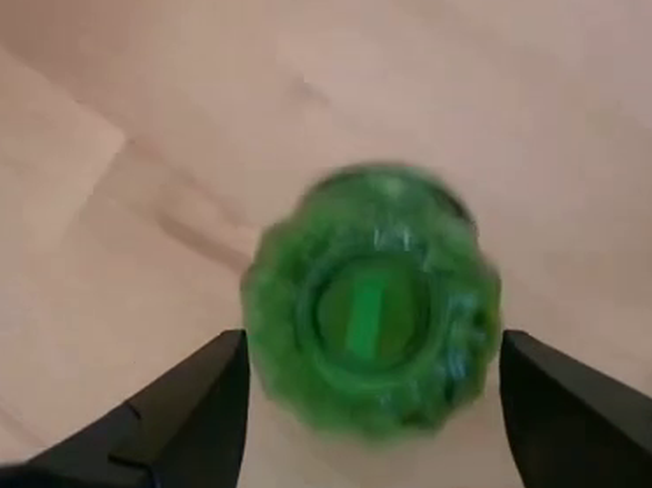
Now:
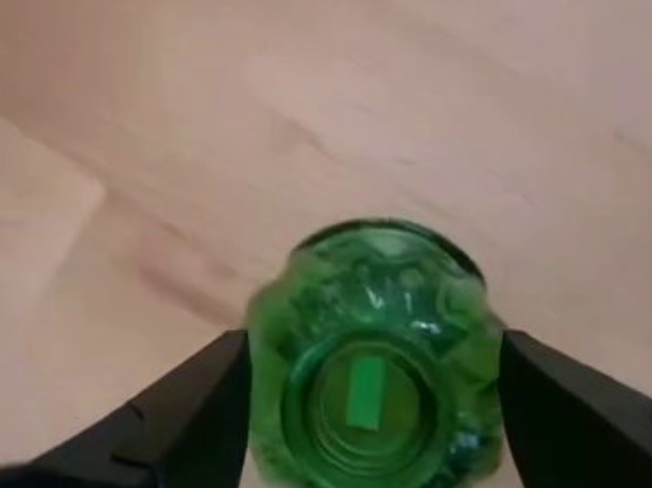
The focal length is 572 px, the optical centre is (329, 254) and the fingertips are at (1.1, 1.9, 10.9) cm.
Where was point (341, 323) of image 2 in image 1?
[349, 250]
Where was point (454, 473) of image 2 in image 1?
[443, 395]
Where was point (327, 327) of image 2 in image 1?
[336, 252]
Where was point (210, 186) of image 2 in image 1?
[226, 140]
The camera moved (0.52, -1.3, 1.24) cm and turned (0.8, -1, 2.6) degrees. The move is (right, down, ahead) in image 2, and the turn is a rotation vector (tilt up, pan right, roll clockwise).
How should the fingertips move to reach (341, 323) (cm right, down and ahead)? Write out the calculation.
In image 1: (349, 250)
Lens distortion: small
Without the rotation = (349, 250) rotated by (-0.8, 1, -2.6) degrees = (359, 257)
Shift in y = 257 - 323 = -66 px
Pixels from centre = 257 - 254 = 3 px
Depth = (focal length · move down - pixels from centre · move ahead) / shift = (572 · (-1.3) - 3 · 1.24) / (-66) = (-743.6 - 3.72) / (-66) = -747.32 / (-66) = 11.3 cm
Right of the camera = (x - centre x) · depth / focal length = (341 - 329) · 11.3 / 572 = 0.2 cm
Down from the camera = (y - centre y) · depth / focal length = (323 - 254) · 11.3 / 572 = 1.4 cm
From the fingertips = (right, down, depth) - fingertips = (0.2, 1.4, 11.3) - (1.1, 1.9, 10.9) = (-0.9, -0.5, 0.4) cm
Between the fingers? maybe
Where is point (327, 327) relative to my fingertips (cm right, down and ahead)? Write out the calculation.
In image 1: (336, 252)
Lens distortion: small
Without the rotation = (336, 252) rotated by (-0.8, 1, -2.6) degrees = (346, 259)
Shift in y = 259 - 327 = -68 px
Pixels from centre = 259 - 254 = 5 px
Depth = (focal length · move down - pixels from centre · move ahead) / shift = (572 · (-1.3) - 5 · 1.24) / (-68) = (-743.6 - 6.2) / (-68) = -749.8 / (-68) = 11.0 cm
Right of the camera = (x - centre x) · depth / focal length = (327 - 329) · 11.0 / 572 = 0.0 cm
Down from the camera = (y - centre y) · depth / focal length = (327 - 254) · 11.0 / 572 = 1.4 cm
From the fingertips = (right, down, depth) - fingertips = (0.0, 1.4, 11.0) - (1.1, 1.9, 10.9) = (-1.1, -0.5, 0.1) cm
Between the fingers? yes
